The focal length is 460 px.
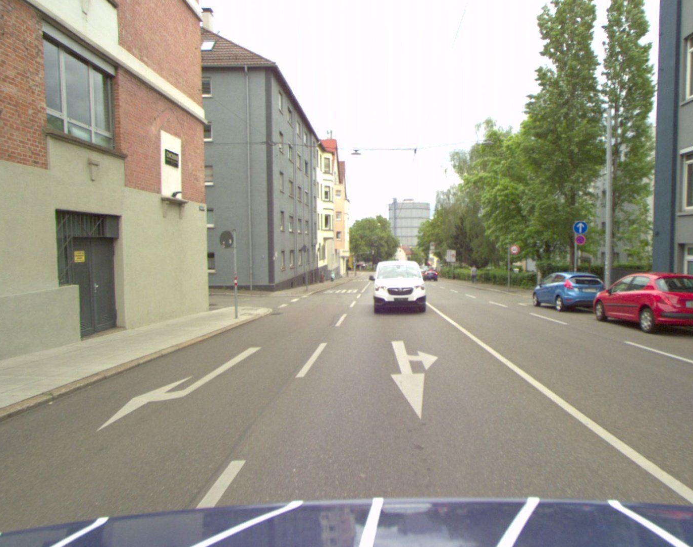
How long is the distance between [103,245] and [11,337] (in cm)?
352

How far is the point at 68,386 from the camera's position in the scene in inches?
284

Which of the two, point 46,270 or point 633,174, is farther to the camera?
point 633,174

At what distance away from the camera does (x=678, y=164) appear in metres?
15.2

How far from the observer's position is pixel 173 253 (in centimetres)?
1485

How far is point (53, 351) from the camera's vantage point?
9.60 meters

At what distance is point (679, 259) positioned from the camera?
50.0ft

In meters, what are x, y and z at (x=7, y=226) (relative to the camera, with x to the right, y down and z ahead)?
(-5.88, -0.82, 8.53)

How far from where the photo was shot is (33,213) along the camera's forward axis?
911cm

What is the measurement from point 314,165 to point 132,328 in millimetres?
33939

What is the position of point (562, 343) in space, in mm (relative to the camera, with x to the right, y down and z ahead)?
(4693, 1507, 9603)

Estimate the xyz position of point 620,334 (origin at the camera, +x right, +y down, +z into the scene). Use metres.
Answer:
(6.97, 1.54, 11.15)

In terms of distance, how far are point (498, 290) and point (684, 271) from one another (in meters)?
16.3

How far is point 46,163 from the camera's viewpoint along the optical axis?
9.43 meters

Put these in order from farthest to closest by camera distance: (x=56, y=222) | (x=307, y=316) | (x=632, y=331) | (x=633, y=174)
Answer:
(x=633, y=174), (x=307, y=316), (x=632, y=331), (x=56, y=222)

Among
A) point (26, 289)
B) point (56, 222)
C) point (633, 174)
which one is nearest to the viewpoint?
point (26, 289)

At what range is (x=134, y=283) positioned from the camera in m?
12.5

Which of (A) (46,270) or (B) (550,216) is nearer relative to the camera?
(A) (46,270)

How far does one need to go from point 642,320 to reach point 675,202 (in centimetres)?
727

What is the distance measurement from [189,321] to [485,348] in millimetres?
9970

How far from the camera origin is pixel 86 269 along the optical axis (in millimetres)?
10967

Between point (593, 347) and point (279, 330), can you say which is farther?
point (279, 330)

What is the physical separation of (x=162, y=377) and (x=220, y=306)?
14159 millimetres
